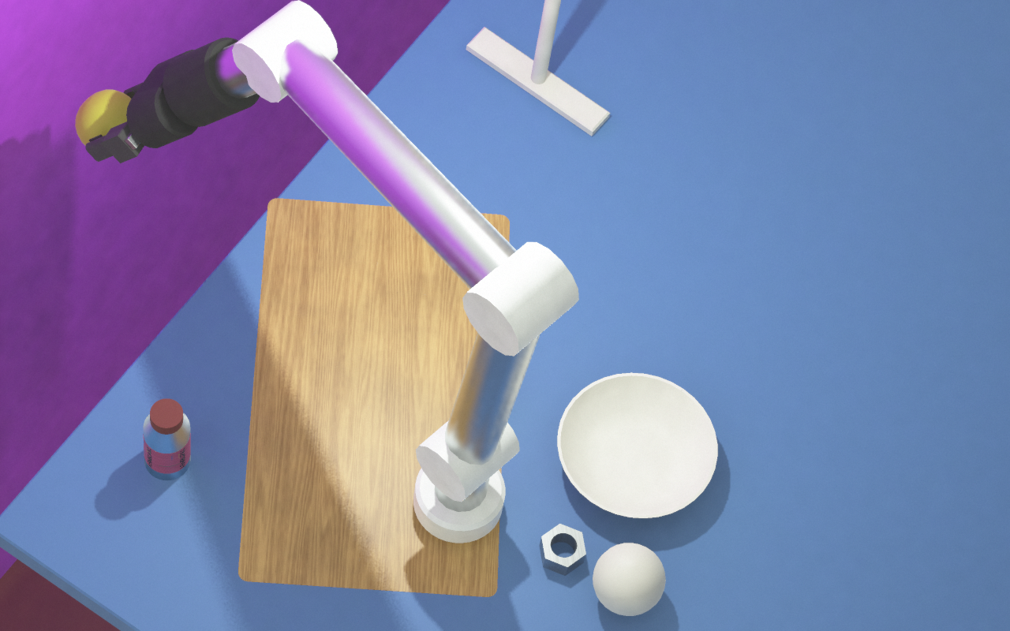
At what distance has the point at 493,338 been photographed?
92.60 inches

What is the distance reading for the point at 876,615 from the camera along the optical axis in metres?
2.721

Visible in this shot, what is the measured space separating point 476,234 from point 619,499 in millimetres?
457

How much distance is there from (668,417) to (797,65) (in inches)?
17.41

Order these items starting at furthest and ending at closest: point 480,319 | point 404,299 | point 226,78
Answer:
point 404,299 → point 226,78 → point 480,319

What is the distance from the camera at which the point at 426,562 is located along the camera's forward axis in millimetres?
2704

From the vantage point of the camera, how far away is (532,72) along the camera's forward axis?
294.5 centimetres

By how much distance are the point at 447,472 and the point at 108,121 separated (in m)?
0.480

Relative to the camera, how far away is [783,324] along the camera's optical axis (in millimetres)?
2860

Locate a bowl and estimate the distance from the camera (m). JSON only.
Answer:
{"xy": [637, 445], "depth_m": 2.778}

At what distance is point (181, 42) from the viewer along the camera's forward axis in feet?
10.420

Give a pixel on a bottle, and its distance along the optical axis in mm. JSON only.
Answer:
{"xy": [166, 440], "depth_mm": 2654}

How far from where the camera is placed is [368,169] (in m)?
2.474

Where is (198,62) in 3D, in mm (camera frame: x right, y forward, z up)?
(-277, 2646, 229)

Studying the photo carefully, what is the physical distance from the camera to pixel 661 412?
2.788 m

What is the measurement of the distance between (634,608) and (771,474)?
0.217m

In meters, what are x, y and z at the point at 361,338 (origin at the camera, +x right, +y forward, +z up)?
(-0.137, 2.809, -0.022)

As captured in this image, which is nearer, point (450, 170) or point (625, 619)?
point (625, 619)

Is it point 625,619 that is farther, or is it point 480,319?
point 625,619
